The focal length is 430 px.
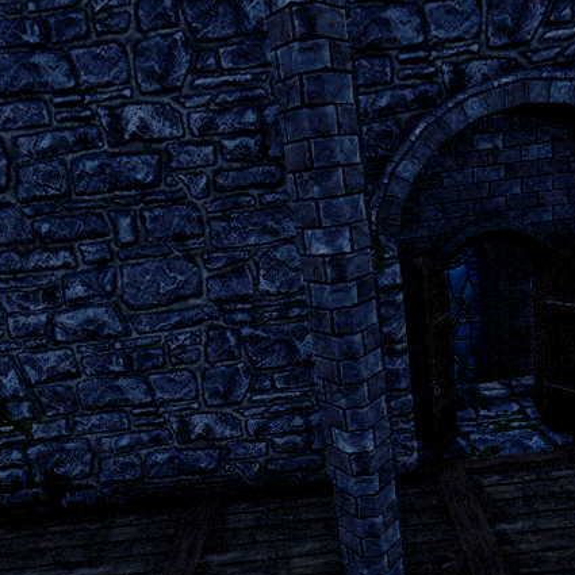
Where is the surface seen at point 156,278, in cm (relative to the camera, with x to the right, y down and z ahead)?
(-141, -11, 497)

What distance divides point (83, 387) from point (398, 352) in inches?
145

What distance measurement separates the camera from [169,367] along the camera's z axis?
5.22 m

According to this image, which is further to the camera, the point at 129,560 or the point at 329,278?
the point at 129,560

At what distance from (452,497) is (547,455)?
1403 millimetres

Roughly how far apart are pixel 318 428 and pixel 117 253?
304cm

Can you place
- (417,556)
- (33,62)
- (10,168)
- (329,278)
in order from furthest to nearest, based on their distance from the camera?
(10,168)
(33,62)
(417,556)
(329,278)

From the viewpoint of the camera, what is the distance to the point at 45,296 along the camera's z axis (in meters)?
5.17

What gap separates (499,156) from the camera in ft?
15.9

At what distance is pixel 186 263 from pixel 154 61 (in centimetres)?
203

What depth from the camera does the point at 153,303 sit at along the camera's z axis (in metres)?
5.05

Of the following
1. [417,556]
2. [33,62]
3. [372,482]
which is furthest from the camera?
[33,62]

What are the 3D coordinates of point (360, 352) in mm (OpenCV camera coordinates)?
(526, 453, 3005)

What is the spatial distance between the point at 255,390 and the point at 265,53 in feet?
11.9

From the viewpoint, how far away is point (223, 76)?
4367mm

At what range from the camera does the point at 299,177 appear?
2.83m

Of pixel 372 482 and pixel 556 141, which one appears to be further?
pixel 556 141

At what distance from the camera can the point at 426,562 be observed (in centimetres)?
405

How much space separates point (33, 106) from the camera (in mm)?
4667

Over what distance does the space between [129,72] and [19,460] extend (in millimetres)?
4745

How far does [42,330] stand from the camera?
5275 mm

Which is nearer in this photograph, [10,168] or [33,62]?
[33,62]

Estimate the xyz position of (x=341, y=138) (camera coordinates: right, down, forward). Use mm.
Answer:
(355, -946, 2707)
